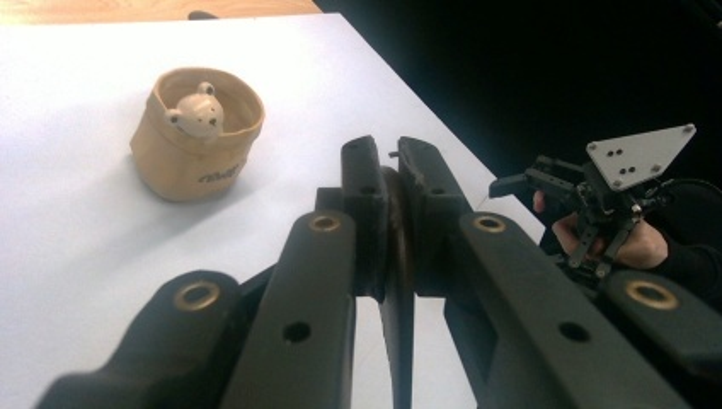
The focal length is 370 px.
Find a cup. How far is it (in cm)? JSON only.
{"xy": [198, 142], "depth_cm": 24.2}
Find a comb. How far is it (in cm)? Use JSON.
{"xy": [395, 263], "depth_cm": 9.3}
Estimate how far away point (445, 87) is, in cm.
76.4
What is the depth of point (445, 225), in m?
0.087
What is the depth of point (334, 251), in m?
0.074
